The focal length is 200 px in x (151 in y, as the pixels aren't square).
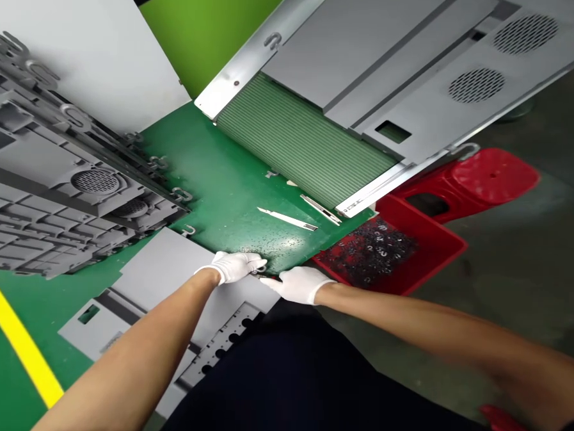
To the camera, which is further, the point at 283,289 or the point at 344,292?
the point at 283,289

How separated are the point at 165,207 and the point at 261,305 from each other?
0.37 meters

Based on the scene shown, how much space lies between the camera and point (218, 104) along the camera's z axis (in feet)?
1.55

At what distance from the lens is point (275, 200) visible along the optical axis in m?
0.55

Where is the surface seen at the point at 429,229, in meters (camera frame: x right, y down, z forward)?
(0.801, 0.109, 1.251)

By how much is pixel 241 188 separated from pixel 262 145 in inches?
6.26

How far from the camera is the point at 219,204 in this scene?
55.0 cm

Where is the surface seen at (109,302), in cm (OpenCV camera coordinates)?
(-44.3, 28.9, 45.0)

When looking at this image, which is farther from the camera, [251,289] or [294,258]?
[294,258]

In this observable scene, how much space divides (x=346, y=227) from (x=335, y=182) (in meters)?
0.16

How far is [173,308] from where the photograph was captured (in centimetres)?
25.7

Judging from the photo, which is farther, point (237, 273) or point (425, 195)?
point (425, 195)

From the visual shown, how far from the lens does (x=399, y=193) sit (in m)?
1.16

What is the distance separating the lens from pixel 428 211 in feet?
4.61

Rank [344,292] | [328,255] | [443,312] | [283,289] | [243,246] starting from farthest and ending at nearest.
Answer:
[328,255] → [243,246] → [283,289] → [344,292] → [443,312]

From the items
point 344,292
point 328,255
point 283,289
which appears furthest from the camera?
point 328,255

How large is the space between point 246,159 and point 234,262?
399mm

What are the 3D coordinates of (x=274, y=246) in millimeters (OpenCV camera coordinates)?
(-34, 106, 512)

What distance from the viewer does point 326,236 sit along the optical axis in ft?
1.73

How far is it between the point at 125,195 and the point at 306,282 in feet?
1.40

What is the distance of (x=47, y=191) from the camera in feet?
1.01

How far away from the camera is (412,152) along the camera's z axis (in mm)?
369

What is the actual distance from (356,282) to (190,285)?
1.18 metres
